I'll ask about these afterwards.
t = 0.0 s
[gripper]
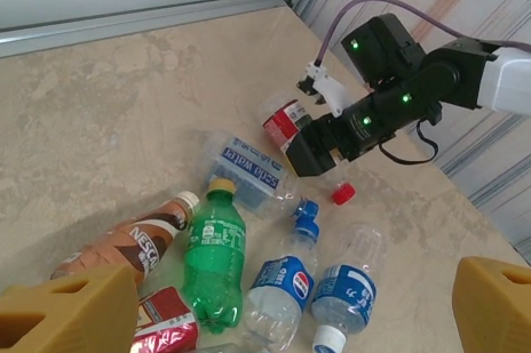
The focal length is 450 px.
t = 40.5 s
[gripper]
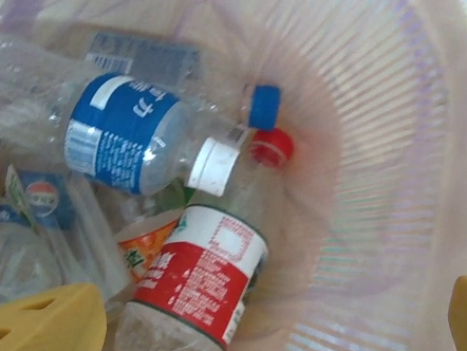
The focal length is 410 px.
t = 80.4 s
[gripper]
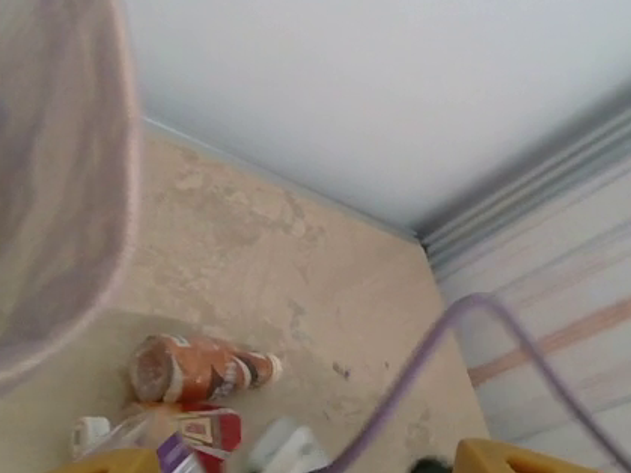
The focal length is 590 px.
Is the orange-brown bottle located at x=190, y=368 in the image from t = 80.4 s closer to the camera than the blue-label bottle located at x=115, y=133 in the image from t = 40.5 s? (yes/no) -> no
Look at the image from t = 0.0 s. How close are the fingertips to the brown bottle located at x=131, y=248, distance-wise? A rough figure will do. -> 35 cm
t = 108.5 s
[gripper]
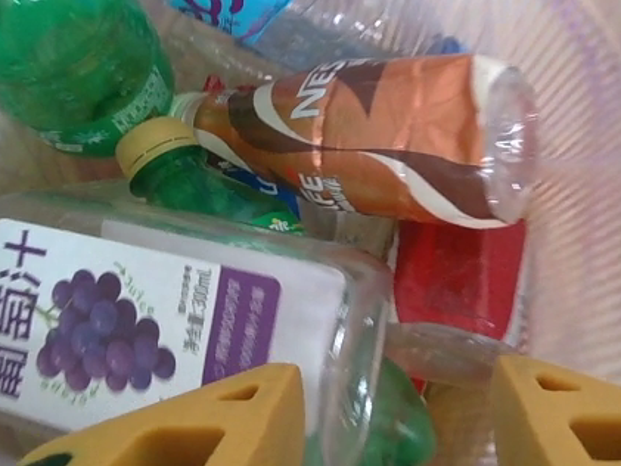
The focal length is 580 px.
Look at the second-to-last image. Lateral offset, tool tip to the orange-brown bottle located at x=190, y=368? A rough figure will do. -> left: 9 cm
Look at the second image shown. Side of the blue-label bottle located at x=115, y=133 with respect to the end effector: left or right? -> left
